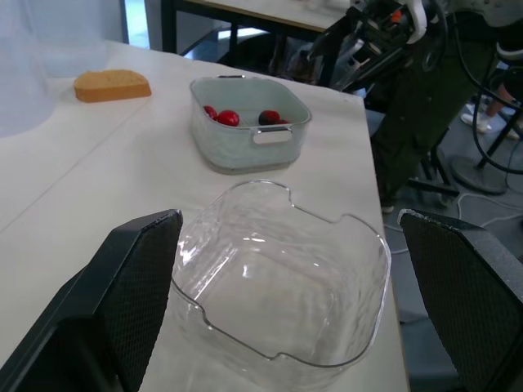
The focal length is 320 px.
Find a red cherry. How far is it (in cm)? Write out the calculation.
Position in the image: (227, 118)
Edge pixels: (217, 118), (239, 118)
Size in the image = 239 - 217 = 22 px
Actual size ≈ 3.0 cm
Depth = focal length · actual size / size in the image = 320 · 3.0 / 22 = 43.6 cm
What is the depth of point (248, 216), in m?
0.342
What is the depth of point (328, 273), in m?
0.331
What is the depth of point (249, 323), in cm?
27.3
